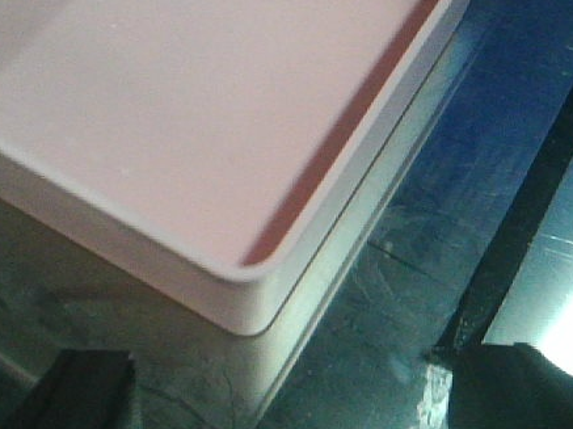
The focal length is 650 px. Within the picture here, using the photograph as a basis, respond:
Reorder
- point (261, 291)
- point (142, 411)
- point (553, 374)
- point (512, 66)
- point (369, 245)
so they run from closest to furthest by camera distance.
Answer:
point (553, 374) → point (261, 291) → point (142, 411) → point (369, 245) → point (512, 66)

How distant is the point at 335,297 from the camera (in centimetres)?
28.4

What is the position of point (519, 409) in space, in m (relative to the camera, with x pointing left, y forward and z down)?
(-0.033, 0.091, 0.028)

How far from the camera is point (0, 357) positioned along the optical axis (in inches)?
10.33

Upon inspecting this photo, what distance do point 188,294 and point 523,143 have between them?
7.52 inches

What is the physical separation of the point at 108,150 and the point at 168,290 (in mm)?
83

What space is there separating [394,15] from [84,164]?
7.23 inches

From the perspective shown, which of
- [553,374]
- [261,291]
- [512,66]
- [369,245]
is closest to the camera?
[553,374]

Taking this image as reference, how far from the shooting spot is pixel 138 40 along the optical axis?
1.117 ft

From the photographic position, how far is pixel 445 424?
25.8cm

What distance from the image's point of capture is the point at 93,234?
24.8 cm

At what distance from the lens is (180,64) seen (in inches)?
13.19

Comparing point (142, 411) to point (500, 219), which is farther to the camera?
point (500, 219)

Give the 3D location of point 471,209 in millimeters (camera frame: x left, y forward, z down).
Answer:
(-88, 310, -2)

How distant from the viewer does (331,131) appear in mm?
320

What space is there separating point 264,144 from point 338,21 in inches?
3.54

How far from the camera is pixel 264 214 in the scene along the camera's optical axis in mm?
297

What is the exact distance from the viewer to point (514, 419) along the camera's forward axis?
0.092 metres

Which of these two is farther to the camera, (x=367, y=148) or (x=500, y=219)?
(x=500, y=219)

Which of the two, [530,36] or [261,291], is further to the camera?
[530,36]

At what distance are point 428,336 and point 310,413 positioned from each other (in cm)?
6.1

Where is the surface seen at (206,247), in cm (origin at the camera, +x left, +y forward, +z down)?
(3.6, 28.9, 1.5)

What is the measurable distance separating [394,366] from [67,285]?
14.3 cm
